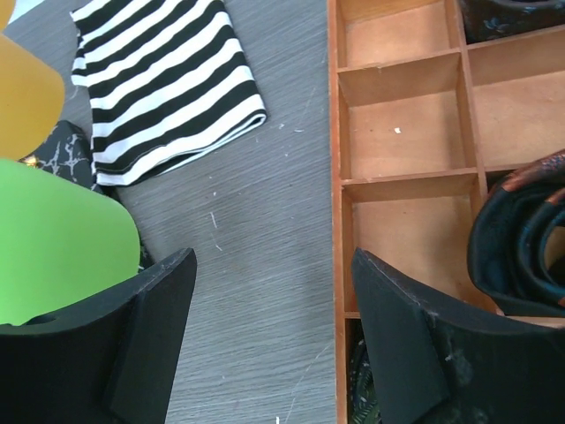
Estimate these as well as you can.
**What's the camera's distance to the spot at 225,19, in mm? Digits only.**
354

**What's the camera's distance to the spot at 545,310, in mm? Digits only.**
165

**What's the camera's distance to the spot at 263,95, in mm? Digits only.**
328

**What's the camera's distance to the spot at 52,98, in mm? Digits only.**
241

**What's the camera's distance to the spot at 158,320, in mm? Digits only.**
106

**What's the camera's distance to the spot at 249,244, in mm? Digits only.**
296

